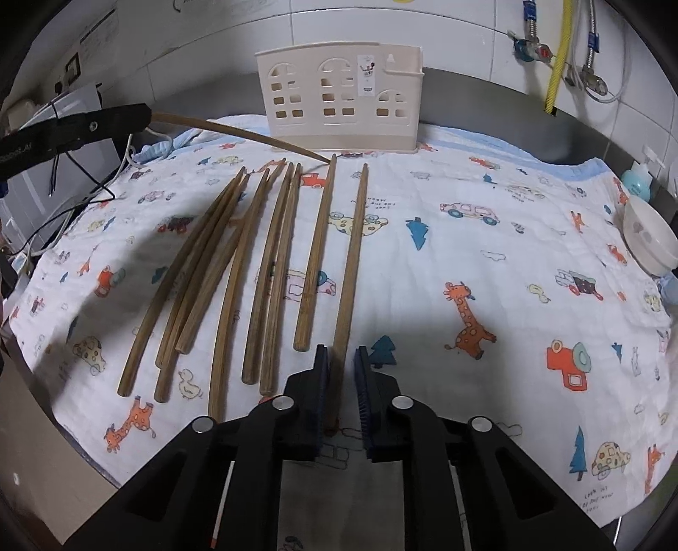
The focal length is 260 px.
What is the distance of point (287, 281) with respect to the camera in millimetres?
163

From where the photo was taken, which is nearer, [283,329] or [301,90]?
[283,329]

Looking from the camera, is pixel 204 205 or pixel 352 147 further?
pixel 352 147

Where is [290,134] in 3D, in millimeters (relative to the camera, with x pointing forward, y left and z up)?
(284, 59, 194)

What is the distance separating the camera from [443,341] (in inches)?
5.17

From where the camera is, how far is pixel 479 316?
0.139 metres

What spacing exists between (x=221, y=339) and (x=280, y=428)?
0.084m

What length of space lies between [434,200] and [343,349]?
0.161 meters

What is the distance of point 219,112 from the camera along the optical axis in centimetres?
36.1

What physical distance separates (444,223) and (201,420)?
0.204 metres

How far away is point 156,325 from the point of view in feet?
0.471

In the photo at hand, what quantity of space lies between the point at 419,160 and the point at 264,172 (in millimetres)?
179

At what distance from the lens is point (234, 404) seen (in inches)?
4.49

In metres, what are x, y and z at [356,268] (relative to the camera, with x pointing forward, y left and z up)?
(0.166, -0.012, 0.013)

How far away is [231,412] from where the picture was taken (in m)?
0.111

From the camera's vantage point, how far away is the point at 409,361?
126mm

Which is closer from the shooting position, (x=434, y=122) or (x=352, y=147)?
(x=352, y=147)

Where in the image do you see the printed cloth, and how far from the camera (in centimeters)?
(466, 237), 18.3 centimeters
